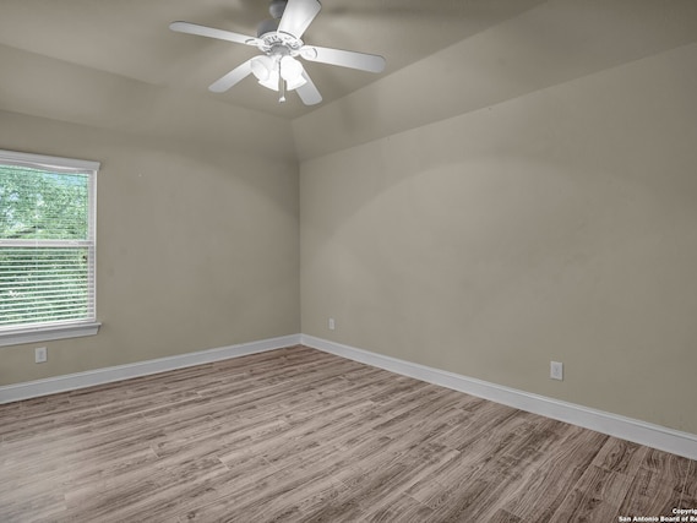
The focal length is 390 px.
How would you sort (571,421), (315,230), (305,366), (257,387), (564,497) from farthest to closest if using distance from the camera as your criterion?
(315,230) → (305,366) → (257,387) → (571,421) → (564,497)

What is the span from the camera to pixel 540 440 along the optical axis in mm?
2580

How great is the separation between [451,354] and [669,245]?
176cm

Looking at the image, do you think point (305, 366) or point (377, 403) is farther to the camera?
point (305, 366)

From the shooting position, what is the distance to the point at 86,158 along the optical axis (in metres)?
3.43

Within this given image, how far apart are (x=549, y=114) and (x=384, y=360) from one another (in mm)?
2645

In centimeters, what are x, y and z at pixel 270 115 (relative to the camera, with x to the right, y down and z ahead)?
(-85, -157, 417)

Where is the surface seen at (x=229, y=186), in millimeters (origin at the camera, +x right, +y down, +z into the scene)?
(-1363, -854, 4413)

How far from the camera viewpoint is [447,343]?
357 cm

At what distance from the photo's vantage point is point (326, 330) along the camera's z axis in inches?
188

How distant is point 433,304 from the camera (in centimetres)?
369

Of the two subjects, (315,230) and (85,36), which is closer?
(85,36)

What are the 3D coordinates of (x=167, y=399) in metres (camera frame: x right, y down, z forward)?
(-1.51, 1.15, 3.19)

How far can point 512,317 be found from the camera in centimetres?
315

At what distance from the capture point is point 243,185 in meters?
4.54

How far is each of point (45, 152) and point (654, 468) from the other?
486 cm

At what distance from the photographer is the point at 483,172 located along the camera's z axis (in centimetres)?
328

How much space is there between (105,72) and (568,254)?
3.82 metres

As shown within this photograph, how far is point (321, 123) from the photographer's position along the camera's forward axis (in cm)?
418

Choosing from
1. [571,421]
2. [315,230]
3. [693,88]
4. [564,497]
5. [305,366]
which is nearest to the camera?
[564,497]

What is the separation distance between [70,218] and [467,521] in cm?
374

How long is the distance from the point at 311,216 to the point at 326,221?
0.94 ft

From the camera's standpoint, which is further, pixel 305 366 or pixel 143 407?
pixel 305 366
